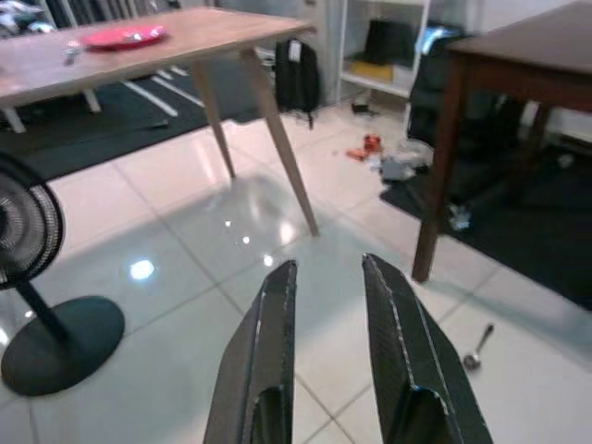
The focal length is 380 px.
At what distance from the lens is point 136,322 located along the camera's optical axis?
3.390 feet

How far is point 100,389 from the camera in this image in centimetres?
88.3

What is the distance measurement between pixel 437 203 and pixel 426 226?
0.242 ft

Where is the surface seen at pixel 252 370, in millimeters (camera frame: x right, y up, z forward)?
(-8, -28, 69)

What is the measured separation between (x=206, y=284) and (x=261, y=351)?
1.108 meters

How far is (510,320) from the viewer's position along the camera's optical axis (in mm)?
962

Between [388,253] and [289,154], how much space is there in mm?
435

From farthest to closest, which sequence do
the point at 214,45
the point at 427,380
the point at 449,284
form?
the point at 449,284 > the point at 214,45 > the point at 427,380

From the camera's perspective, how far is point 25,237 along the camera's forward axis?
31.79 inches

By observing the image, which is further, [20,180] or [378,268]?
[20,180]

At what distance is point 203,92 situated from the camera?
4.336 ft

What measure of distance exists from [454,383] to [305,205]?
1.144 meters

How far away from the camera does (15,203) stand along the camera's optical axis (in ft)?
2.626

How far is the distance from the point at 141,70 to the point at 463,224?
1.026m

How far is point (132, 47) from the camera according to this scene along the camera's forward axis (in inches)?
32.91

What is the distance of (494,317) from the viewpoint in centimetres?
96.9

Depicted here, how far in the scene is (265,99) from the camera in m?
1.000

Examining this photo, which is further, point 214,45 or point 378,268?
point 214,45

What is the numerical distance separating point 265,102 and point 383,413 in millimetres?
997

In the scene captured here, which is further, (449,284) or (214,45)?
(449,284)

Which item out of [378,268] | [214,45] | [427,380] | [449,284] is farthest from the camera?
[449,284]

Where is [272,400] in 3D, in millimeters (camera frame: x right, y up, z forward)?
(-5, -32, 66)

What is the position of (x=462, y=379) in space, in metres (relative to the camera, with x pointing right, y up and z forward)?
(0.031, -0.031, 0.072)
